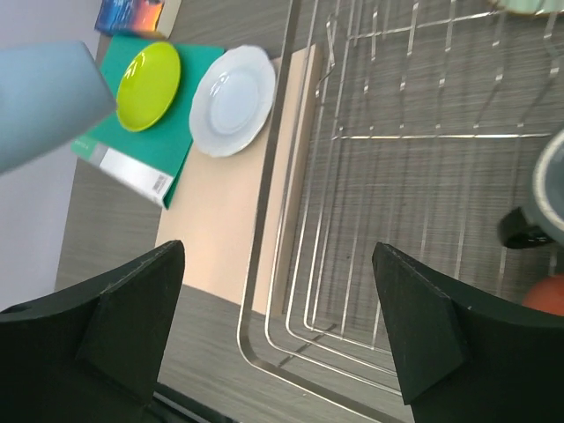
depth of the spot at pixel <63, 360> (centimetres): 6.8
estimated depth of the spot at pixel <224, 347> (centimetres): 41.8
shallower of the spot at pixel <374, 187> and the spot at pixel <211, 66>: spot at pixel <374, 187>
the spot at pixel <496, 328> depth value (centimetres): 6.4
distance from camera to the spot at pixel <314, 148> (centimetres): 38.9
